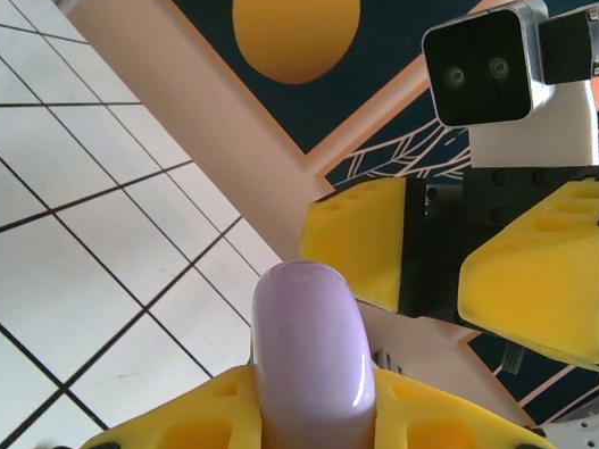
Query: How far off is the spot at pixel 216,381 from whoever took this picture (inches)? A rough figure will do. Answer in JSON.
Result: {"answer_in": 3}
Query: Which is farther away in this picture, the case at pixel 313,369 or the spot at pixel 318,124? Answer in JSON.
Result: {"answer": "spot at pixel 318,124"}
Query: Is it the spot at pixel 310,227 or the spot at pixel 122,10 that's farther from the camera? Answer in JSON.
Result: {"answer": "spot at pixel 122,10"}
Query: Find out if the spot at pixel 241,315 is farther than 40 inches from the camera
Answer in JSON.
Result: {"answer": false}
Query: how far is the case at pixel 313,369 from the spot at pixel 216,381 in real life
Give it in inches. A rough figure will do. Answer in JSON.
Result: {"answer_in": 1}
